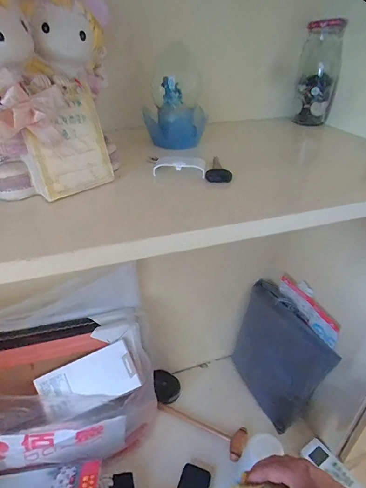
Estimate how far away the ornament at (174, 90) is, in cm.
41.8
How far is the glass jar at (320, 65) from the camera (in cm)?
49.2
